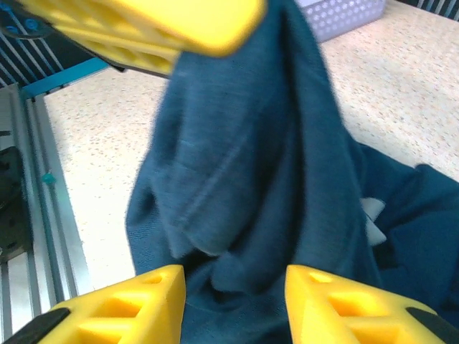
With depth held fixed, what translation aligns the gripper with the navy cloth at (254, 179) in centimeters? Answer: Right 0.5 centimetres, up 3.8 centimetres.
